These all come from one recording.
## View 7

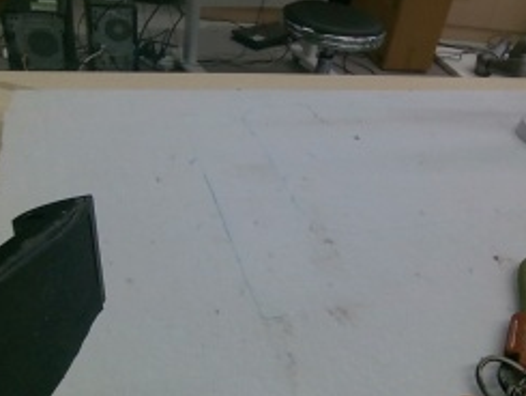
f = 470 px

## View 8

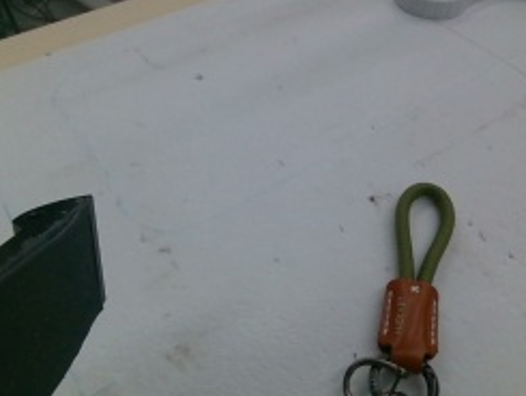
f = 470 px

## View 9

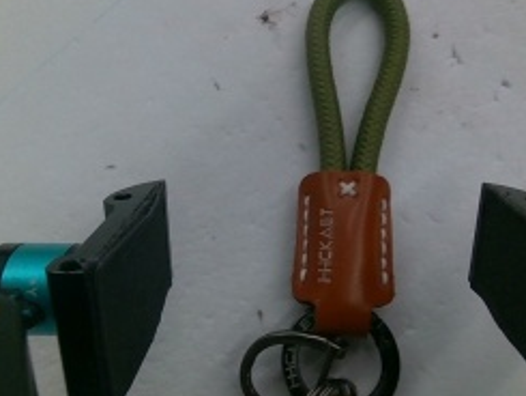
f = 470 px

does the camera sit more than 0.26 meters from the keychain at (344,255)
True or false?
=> False.
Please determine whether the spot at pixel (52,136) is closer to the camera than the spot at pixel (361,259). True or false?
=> False.
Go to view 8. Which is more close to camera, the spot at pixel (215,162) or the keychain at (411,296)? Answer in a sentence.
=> Out of the spot at pixel (215,162) and the keychain at (411,296), closest to the camera is the keychain at (411,296).
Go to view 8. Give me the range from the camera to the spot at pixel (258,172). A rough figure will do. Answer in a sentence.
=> From where the picture was taken, the spot at pixel (258,172) is about 0.3 meters away.
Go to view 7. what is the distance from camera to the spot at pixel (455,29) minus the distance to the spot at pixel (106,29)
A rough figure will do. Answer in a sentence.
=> Relative to the camera, the spot at pixel (455,29) is deeper than the spot at pixel (106,29) by 1.2 meters.
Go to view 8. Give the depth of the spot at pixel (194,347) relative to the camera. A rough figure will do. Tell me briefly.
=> The depth of the spot at pixel (194,347) is 0.2 meters.
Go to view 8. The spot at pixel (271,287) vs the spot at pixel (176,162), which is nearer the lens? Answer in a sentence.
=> Comparing the spot at pixel (271,287) with the spot at pixel (176,162), the nearer to the camera is the spot at pixel (271,287).
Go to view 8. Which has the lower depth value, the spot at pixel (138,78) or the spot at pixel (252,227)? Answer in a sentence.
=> Of the spot at pixel (138,78) and the spot at pixel (252,227), the camera is closer to the spot at pixel (252,227).
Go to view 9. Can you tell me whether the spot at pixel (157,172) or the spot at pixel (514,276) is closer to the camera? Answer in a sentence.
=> Of the spot at pixel (514,276) and the spot at pixel (157,172), the one nearer the lens is the spot at pixel (514,276).
